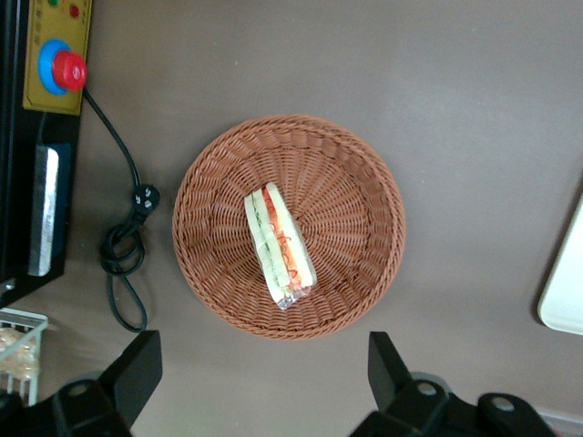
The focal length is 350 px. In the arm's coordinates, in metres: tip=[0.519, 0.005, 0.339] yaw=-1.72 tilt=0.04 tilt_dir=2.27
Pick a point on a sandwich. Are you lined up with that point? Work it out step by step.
Sandwich: pixel (277, 245)
Where the gripper would land: (287, 224)
Gap right in the picture ≈ -0.012 m
Gap up in the picture ≈ -0.022 m
Picture right, in the arm's axes = (cos(yaw), sin(yaw)) = (cos(-1.72), sin(-1.72)) = (-0.149, -0.989)
Picture up, in the arm's axes = (-sin(yaw), cos(yaw)) = (0.989, -0.149)
Move = gap right × picture right + gap up × picture up = -0.012 × (-0.149, -0.989) + (-0.022) × (0.989, -0.149) = (-0.020, 0.015) m
Target = tip + move = (0.519, 0.005) + (-0.020, 0.015) = (0.499, 0.020) m
Length of the move = √((-0.020)² + 0.015²) = 0.025 m
Lined up (within 0.02 m)? 0.025 ≥ 0.02, so no
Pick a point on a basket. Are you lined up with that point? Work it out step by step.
Basket: pixel (355, 181)
Where the gripper would land: (287, 224)
Gap right in the picture ≈ 0.088 m
Gap up in the picture ≈ 0.045 m
Picture right, in the arm's axes = (cos(yaw), sin(yaw)) = (cos(-1.72), sin(-1.72)) = (-0.149, -0.989)
Picture up, in the arm's axes = (-sin(yaw), cos(yaw)) = (0.989, -0.149)
Move = gap right × picture right + gap up × picture up = 0.088 × (-0.149, -0.989) + 0.045 × (0.989, -0.149) = (0.031, -0.094) m
Target = tip + move = (0.519, 0.005) + (0.031, -0.094) = (0.550, -0.089) m
Length of the move = √(0.031² + (-0.094)²) = 0.099 m
Lined up (within 0.02 m)? 0.099 ≥ 0.02, so no
